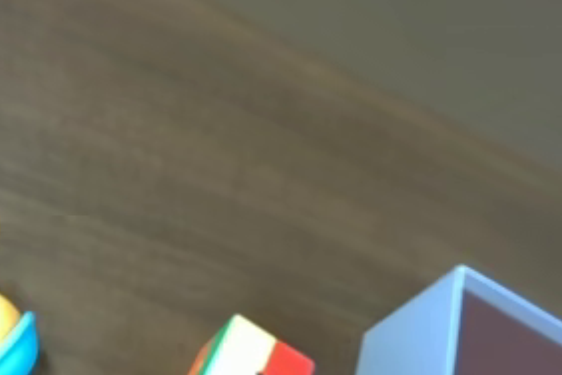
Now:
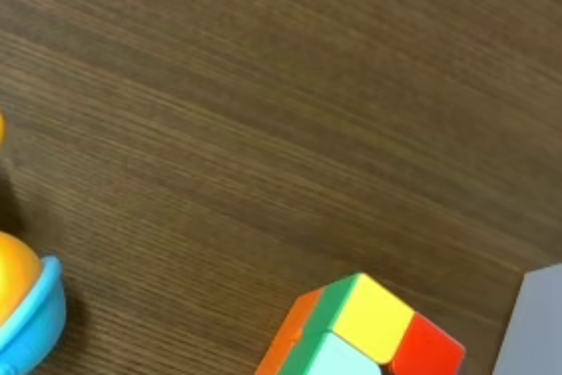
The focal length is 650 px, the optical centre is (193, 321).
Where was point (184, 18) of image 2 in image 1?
[107, 176]
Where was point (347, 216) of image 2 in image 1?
[231, 298]
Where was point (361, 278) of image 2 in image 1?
[237, 317]
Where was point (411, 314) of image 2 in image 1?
[274, 340]
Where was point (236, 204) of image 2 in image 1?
[151, 291]
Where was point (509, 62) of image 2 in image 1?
[333, 201]
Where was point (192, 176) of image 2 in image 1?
[119, 273]
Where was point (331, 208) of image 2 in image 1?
[219, 293]
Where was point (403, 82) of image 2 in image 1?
[261, 214]
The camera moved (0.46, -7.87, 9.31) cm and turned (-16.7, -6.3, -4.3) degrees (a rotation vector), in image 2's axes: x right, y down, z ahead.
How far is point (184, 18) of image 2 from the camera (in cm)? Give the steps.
In image 1: (107, 176)
Lens distortion: small
Corrected for the turn = (107, 176) rotated by (16.7, 6.3, 4.3) degrees = (194, -45)
Parallax in y = -45 - 18 = -63 px
Pixels from centre = -45 - 321 = -366 px
Depth = (focal length * move down - pixels from centre * move ahead) / parallax = (650 * (-7.87) - (-366) * 9.31) / (-63) = (-5115.5 - (-3407.46)) / (-63) = -1708.04 / (-63) = 27.1 cm
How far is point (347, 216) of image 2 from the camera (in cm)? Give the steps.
In image 1: (231, 298)
Lens distortion: small
Corrected for the turn = (231, 298) rotated by (16.7, 6.3, 4.3) degrees = (317, 105)
Parallax in y = 105 - 216 = -111 px
Pixels from centre = 105 - 321 = -216 px
Depth = (focal length * move down - pixels from centre * move ahead) / parallax = (650 * (-7.87) - (-216) * 9.31) / (-111) = (-5115.5 - (-2010.96)) / (-111) = -3104.54 / (-111) = 28.0 cm
